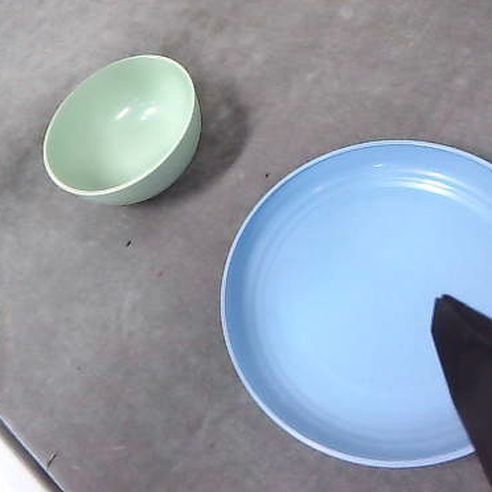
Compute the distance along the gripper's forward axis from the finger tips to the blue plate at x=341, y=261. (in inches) Approx. 9.2 in.
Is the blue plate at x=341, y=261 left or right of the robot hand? I'd say right.
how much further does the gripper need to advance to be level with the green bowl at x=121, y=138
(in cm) Estimated 40.9 cm.
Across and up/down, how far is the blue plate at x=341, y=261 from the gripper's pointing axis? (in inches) You'd move 3.3 in to the right and 4.7 in down.
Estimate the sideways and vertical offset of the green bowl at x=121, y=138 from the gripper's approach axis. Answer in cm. The alignment correction needed for the green bowl at x=121, y=138 in the gripper frame is 8.3 cm to the left and 9.3 cm down.
